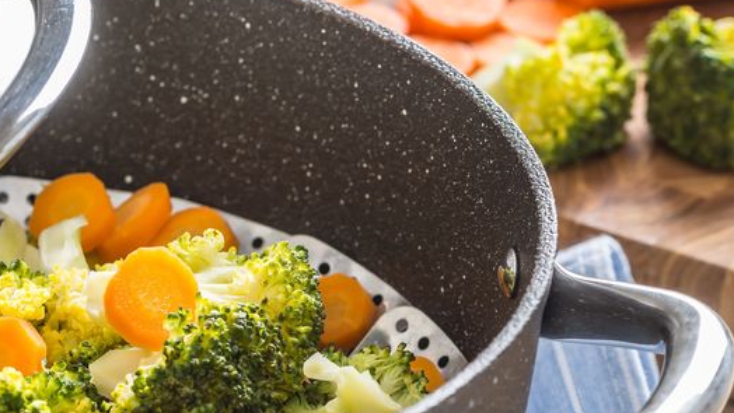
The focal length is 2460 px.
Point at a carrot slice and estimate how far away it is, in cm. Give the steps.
Position in the image: (149, 296)
Endpoints: (126, 339), (171, 252)
Apparent size = √((171 - 126)² + (339 - 252)²) = 98 px
Physical size ≈ 2.5 cm
Distance = focal length · physical size / apparent size = 2460 · 2.5 / 98 = 62.8 cm
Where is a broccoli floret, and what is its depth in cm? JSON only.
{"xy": [199, 395], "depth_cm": 58.9}
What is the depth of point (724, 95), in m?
0.83
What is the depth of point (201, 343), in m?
0.59
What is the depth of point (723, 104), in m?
0.83
